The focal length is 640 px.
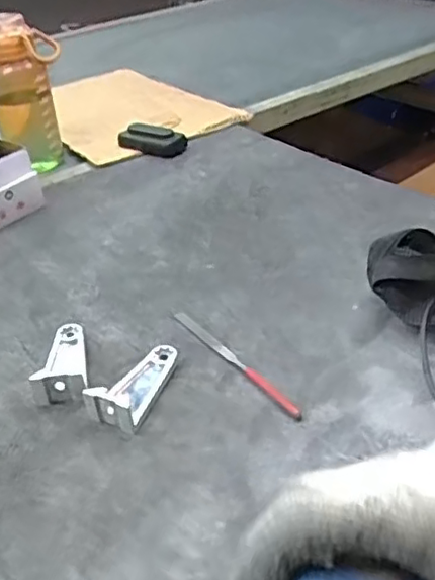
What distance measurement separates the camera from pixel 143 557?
422 millimetres

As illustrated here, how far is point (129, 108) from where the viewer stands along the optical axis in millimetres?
1155

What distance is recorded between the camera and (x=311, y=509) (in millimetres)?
277

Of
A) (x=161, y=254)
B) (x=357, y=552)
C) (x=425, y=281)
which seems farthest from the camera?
(x=161, y=254)

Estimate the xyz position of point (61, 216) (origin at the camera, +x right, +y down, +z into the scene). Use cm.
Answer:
(-20.4, -9.6, 82.1)

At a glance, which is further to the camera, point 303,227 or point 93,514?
point 303,227

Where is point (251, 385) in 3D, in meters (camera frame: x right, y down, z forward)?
(0.029, 0.080, 0.545)

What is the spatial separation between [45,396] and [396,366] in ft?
0.986

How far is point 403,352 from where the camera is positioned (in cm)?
56.6

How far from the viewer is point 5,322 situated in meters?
0.644

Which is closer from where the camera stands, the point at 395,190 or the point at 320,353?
the point at 320,353

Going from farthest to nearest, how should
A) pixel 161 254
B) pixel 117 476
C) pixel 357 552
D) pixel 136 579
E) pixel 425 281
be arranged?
1. pixel 161 254
2. pixel 425 281
3. pixel 117 476
4. pixel 136 579
5. pixel 357 552

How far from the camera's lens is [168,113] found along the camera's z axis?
3.620 feet

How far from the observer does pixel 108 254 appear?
737 millimetres

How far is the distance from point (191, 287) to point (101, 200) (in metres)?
0.258

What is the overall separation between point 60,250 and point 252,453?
1.251 feet

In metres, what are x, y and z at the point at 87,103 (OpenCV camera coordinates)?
(-0.246, -0.353, 1.186)

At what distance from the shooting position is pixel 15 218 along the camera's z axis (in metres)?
0.805

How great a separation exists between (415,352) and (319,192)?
32.8cm

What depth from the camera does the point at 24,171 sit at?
79.6 centimetres

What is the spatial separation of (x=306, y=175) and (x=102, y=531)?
0.581 m

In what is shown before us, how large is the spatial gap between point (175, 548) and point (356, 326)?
0.272 metres

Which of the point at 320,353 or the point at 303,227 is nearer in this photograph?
the point at 320,353
